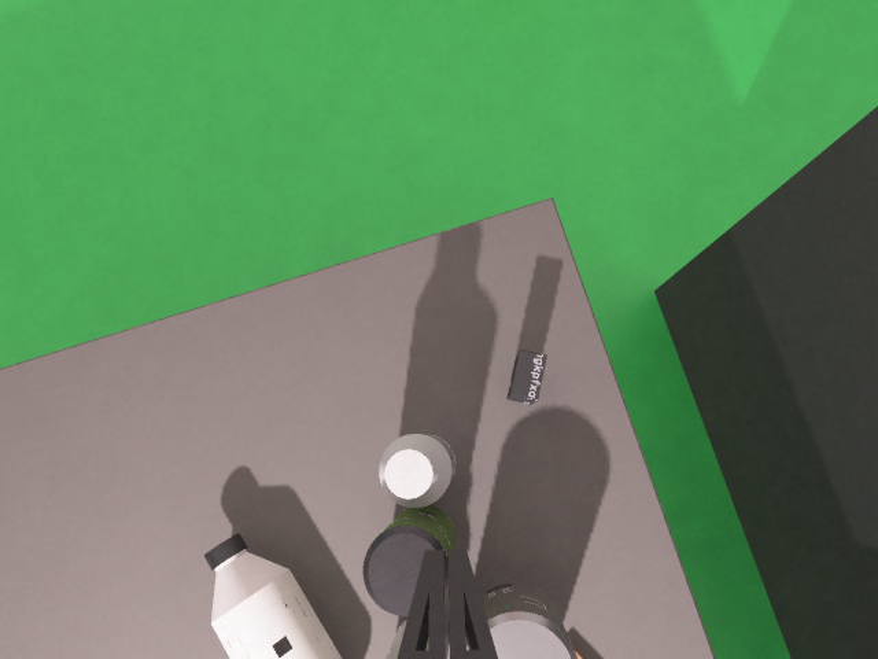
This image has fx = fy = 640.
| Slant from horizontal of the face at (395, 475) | 0 degrees |
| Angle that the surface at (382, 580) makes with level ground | 0 degrees |
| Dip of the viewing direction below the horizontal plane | 80 degrees |
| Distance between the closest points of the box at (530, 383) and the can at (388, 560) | 10.4 cm |
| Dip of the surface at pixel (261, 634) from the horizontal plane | 11 degrees |
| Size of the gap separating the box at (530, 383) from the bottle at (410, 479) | 6.1 cm |
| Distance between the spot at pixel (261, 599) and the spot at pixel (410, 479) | 16.1 cm |
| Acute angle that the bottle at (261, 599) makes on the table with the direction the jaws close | 57 degrees |
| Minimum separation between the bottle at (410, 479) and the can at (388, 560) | 0.6 cm |
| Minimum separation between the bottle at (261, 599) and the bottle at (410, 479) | 10.5 cm |
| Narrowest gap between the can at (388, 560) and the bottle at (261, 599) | 6.9 cm |
